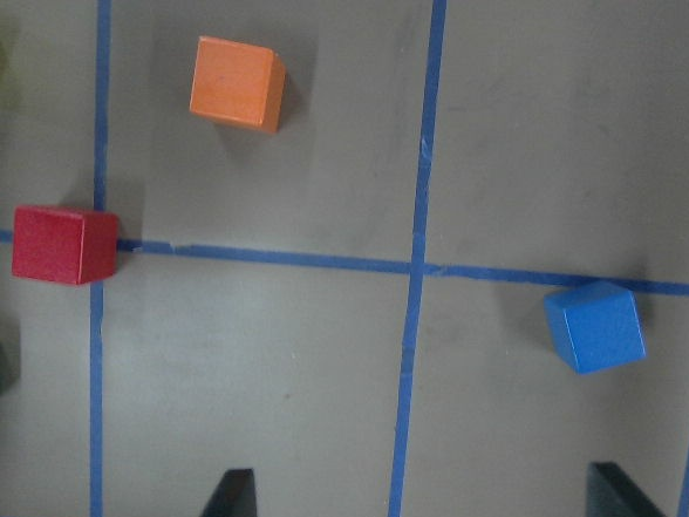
### For the fingers to point straight at the blue block located at (594,326), how much horizontal and vertical travel is needed? Use centimeters. A rough figure will do. Reply in plain English.
Go 14 centimetres to the right and 1 centimetre up.

### How far does the blue block located at (594,326) lie from the point of view of this shot? Use centimeters. A rough figure will do. Reply in plain English.
Estimated at 37 centimetres.

